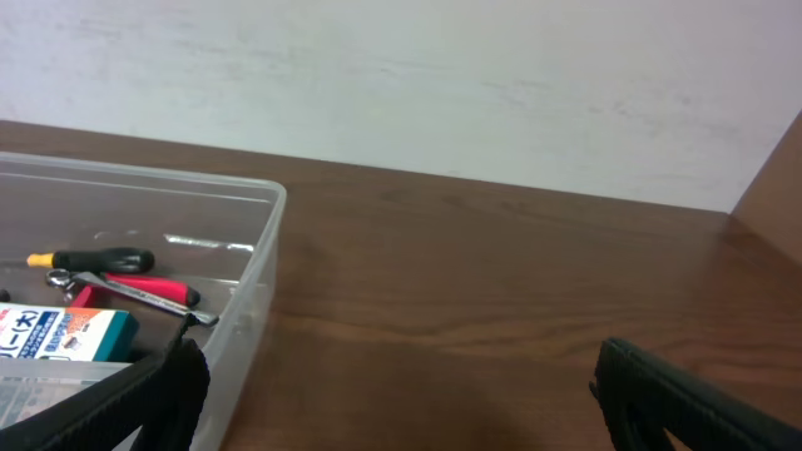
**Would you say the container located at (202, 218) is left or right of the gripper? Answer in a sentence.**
Measured against the claw, the container located at (202, 218) lies left.

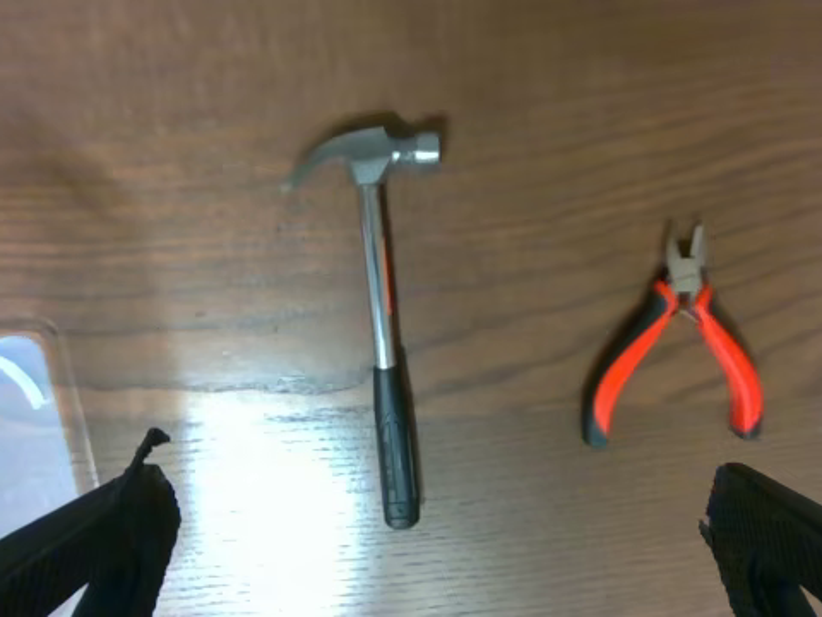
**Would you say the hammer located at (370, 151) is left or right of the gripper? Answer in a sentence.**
Measured against the claw, the hammer located at (370, 151) lies left.

